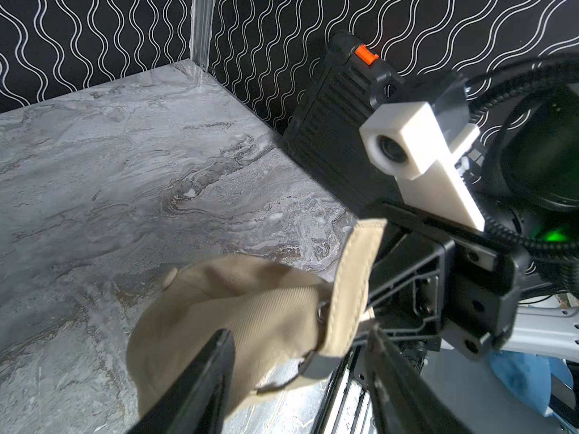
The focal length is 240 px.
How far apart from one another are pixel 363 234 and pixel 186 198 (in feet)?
1.43

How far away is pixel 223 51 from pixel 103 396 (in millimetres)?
737

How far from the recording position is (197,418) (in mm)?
70

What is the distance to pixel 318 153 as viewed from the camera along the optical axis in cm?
56.3

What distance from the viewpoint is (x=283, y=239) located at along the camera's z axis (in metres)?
0.51

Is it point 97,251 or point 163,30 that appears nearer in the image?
point 97,251

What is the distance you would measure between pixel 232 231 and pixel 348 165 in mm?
285

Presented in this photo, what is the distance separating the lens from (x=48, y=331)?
325mm

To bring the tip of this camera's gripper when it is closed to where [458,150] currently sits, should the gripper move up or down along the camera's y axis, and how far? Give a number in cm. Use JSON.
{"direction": "up", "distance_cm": 8.0}

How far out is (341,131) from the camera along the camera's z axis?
19.83 inches

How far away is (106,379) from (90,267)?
0.469 ft

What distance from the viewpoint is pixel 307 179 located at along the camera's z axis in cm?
61.6

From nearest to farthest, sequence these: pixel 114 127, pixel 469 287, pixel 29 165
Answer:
pixel 469 287
pixel 29 165
pixel 114 127

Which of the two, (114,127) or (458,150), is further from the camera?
(114,127)

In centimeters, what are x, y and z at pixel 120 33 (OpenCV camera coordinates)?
(-35.7, -36.7, 51.5)

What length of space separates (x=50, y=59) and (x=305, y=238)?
570 millimetres

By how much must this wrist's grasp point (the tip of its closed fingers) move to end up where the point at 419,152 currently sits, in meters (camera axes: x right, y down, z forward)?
(0.060, -0.076, 0.019)

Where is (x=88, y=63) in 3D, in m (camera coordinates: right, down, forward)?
(-0.410, -0.296, 0.502)

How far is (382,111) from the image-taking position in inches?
5.14

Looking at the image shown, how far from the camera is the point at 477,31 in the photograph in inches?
14.10

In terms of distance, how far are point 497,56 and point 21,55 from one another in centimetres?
78.4

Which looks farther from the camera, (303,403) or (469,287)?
(303,403)

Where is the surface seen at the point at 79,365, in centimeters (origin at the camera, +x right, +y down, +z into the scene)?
(-25.8, 17.1, 32.2)

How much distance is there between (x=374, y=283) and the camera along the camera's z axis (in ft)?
0.46

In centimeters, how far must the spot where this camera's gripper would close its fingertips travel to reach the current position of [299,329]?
2.0

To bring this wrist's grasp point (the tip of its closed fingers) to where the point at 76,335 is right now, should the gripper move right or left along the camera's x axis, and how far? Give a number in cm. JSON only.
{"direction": "left", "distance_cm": 27.7}

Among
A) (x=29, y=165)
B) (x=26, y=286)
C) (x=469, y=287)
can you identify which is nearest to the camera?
(x=469, y=287)
